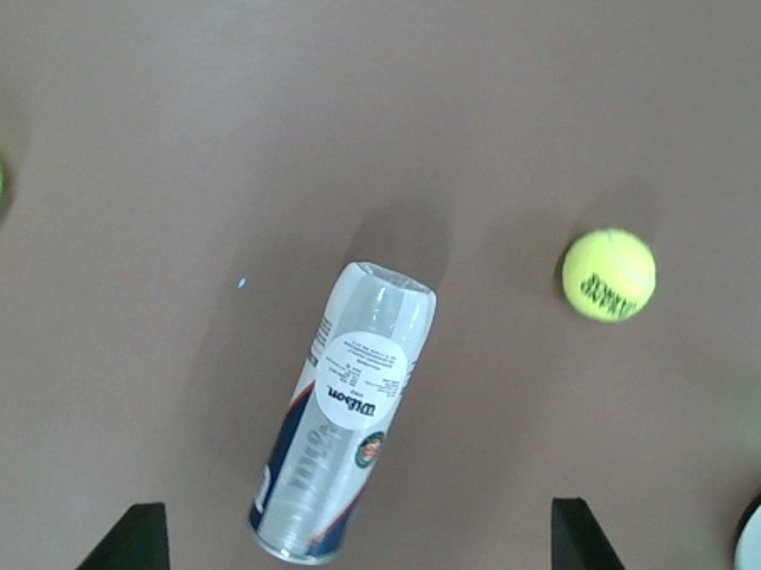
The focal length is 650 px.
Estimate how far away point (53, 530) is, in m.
0.50
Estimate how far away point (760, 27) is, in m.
0.51
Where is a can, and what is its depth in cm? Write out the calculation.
Position in the image: (377, 313)
Endpoints: (284, 560), (395, 273)
Size in the image = √((395 − 284)² + (560 − 273)²) = 308 px
Actual size ≈ 21.6 cm
Distance = focal length × actual size / size in the image = 650 × 21.6 / 308 = 45.6 cm
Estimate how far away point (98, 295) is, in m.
0.46
